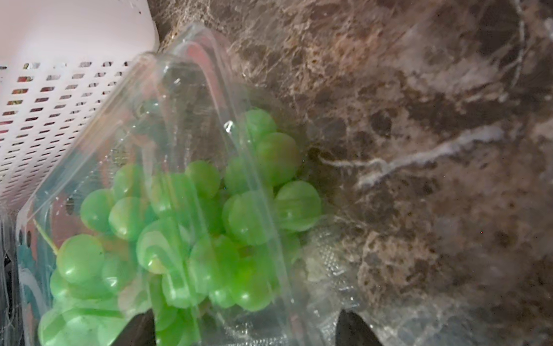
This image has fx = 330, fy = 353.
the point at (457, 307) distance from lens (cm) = 11.7
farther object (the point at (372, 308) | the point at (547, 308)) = point at (372, 308)
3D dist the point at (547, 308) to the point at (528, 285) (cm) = 0.6
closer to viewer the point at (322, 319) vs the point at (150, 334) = point at (150, 334)
